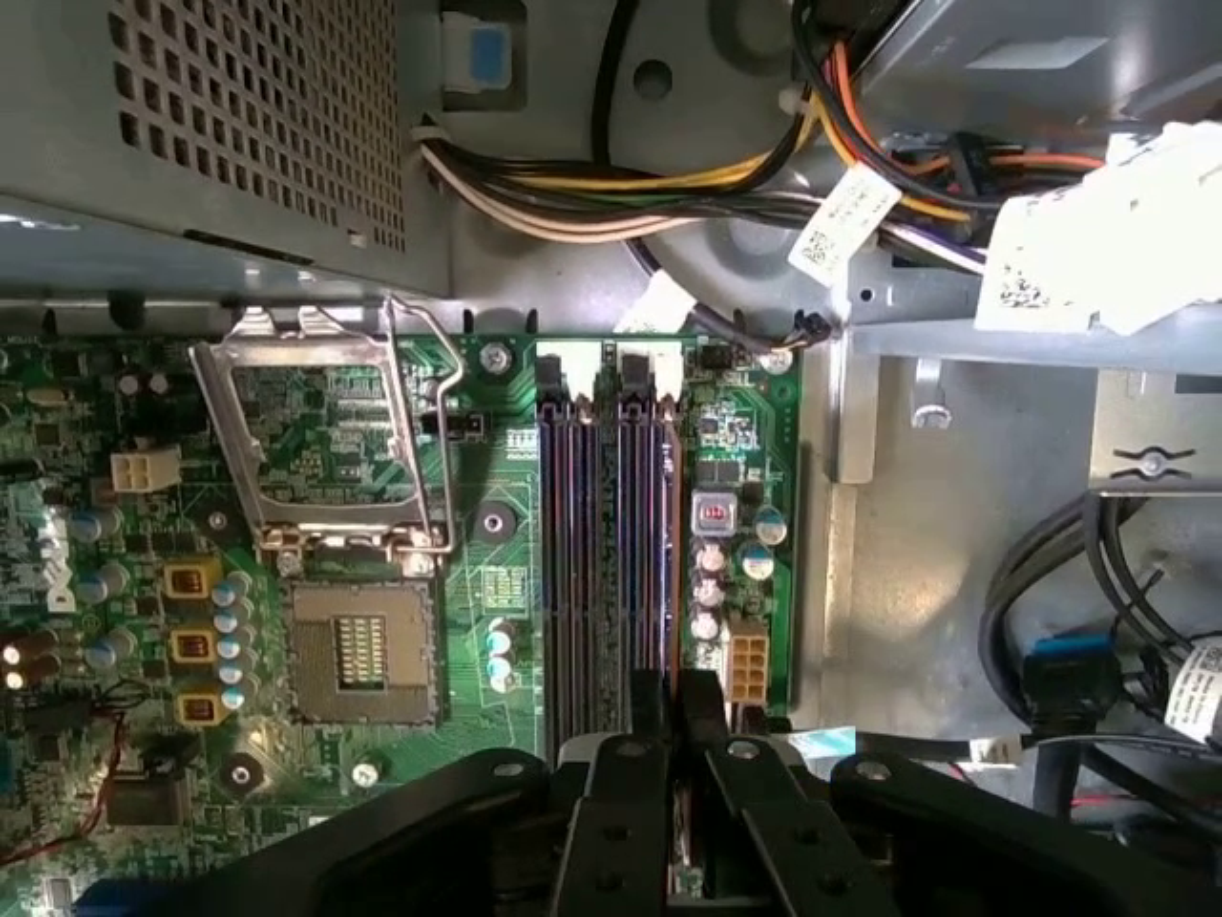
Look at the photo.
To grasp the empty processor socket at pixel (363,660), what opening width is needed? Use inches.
Close to 1.5 in.
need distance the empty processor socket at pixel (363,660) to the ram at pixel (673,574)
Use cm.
I get 9.0 cm.
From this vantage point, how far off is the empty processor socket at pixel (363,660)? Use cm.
20.9 cm, roughly.
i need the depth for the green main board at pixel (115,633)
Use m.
That's 0.208 m.
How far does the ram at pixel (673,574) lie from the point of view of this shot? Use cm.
Its depth is about 19.5 cm.
